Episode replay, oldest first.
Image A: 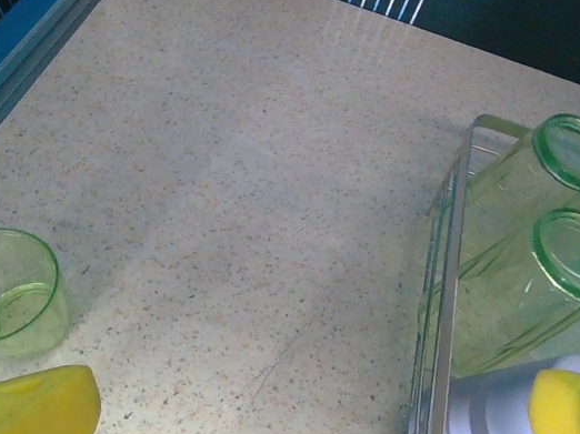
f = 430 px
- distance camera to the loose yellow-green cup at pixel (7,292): 12.9 inches
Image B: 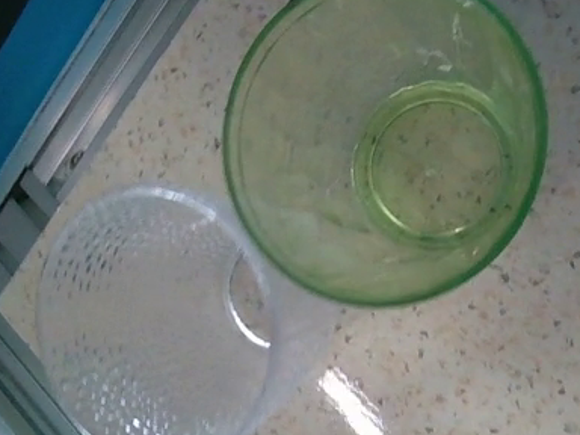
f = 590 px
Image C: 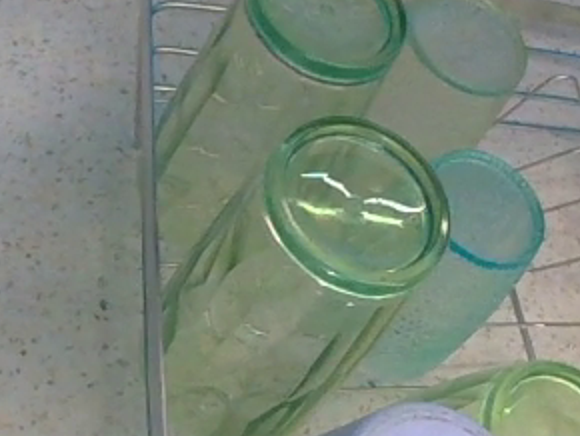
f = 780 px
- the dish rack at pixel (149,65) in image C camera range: 12.3 inches
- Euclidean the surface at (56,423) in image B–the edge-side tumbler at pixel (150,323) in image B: 4.5 inches
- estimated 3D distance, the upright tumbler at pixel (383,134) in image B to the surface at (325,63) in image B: 2.0 inches
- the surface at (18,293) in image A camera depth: 12.9 inches
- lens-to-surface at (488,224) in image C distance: 12.0 inches
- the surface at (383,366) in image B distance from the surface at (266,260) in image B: 3.5 inches
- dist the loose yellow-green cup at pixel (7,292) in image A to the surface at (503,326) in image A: 14.1 inches
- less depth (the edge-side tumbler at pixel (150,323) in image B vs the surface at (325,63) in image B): the surface at (325,63) in image B
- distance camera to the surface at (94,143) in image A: 16.2 inches
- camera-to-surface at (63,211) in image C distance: 14.8 inches
